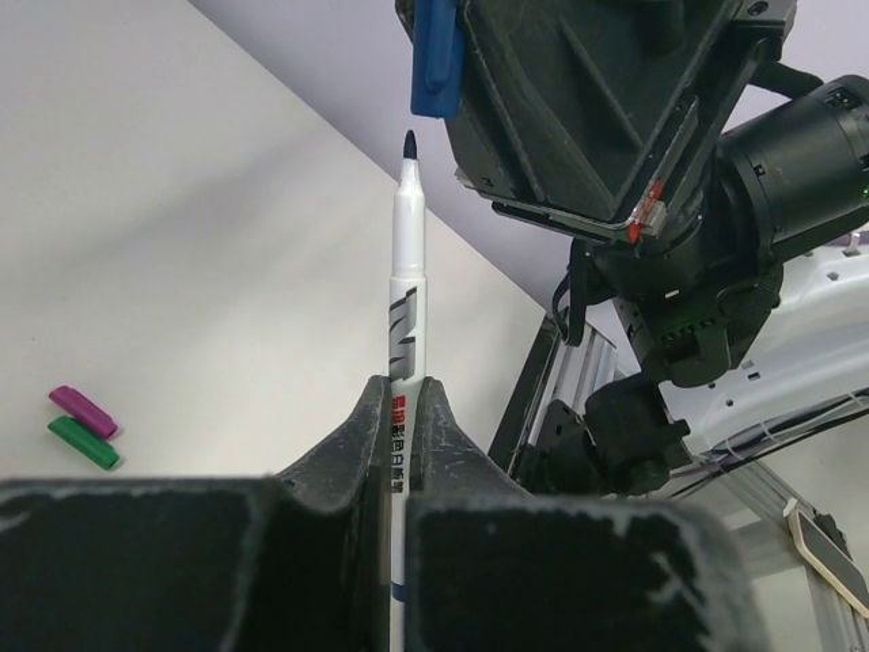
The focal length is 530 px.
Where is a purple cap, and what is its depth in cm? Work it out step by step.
Location: (82, 405)
Edges: (54, 388), (116, 434)
Size in the image = sqrt((116 - 54)^2 + (434 - 388)^2) = 77 px
Real size ≈ 4.6 cm
Depth = focal length * real size / size in the image = 530 * 4.6 / 77 = 31.7 cm
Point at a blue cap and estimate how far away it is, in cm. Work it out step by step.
Location: (435, 63)
Edges: (413, 58), (461, 60)
Size in the image = sqrt((461 - 413)^2 + (60 - 58)^2) = 48 px
Real size ≈ 1.1 cm
Depth = focal length * real size / size in the image = 530 * 1.1 / 48 = 12.1 cm
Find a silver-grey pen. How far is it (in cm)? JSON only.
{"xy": [406, 285], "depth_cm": 13.3}
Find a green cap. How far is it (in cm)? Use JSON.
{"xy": [82, 443], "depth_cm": 31.1}
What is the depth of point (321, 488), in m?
0.076
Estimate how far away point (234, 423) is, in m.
0.381
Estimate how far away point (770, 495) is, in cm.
75.4
